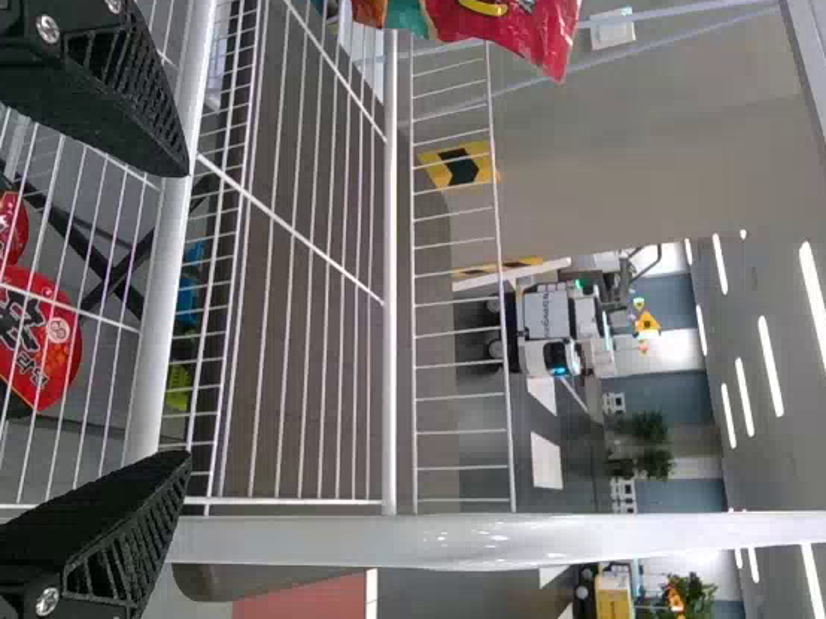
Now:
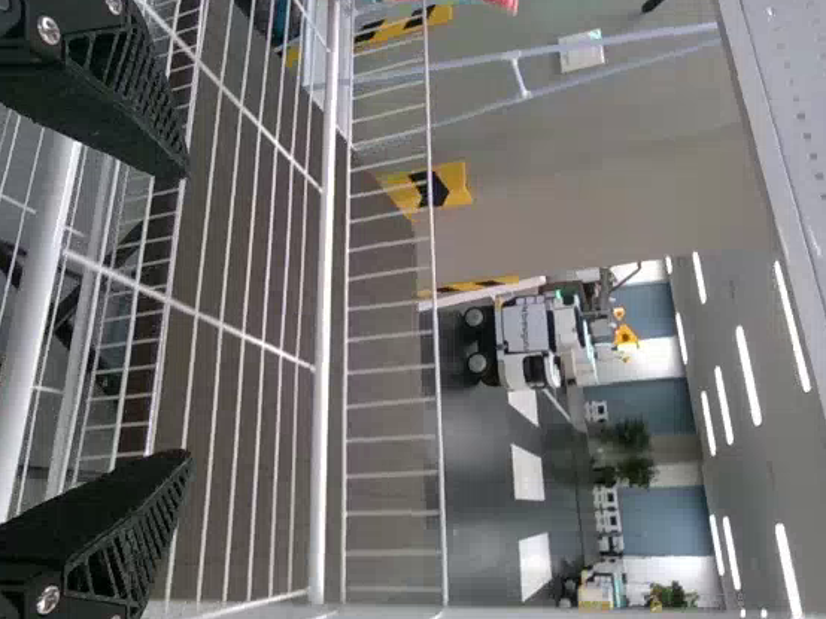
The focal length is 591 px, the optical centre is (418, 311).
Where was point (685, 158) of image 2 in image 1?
[715, 136]
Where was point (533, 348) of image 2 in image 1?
[553, 334]
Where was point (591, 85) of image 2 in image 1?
[621, 64]
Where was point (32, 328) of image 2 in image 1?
[178, 215]
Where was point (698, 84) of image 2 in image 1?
[729, 61]
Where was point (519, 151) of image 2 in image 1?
[549, 129]
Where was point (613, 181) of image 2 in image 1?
[642, 159]
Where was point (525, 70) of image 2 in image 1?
hidden
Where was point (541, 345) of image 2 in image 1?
[562, 332]
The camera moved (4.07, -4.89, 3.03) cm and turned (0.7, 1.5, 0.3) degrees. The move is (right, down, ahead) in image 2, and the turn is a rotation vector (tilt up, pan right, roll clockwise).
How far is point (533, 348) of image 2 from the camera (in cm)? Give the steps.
In image 1: (553, 334)
Lens distortion: small
Without the rotation = (553, 334) rotated by (-0.7, -1.5, -0.3) degrees = (537, 340)
Parallax in y = 340 - 348 = -8 px, too small to triangulate
Depth by eye: about 436.4 cm
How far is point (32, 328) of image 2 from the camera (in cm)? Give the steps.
In image 1: (178, 215)
Lens distortion: small
Without the rotation = (178, 215) rotated by (-0.7, -1.5, -0.3) degrees = (160, 223)
Parallax in x = 160 - 32 = 128 px
Pixels from centre = 160 - 418 = -258 px
Depth = (focal length * move right - pixels from centre * move ahead) / parallax = (591 * 4.07 - (-258) * 3.03) / 128 = (2405.37 - (-781.74)) / 128 = 3187.11 / 128 = 24.9 cm
